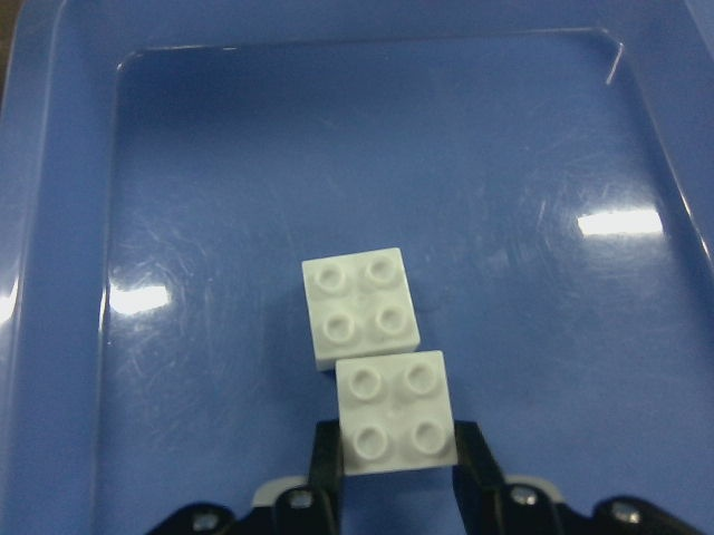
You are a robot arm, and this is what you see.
What would you say the width of the block at [395, 406] is, in m? Leave out the unit.
Answer:
0.031
If I'm looking through this camera, how far away is the block at [395, 406], in m? Leave out the unit.
Answer:
0.144
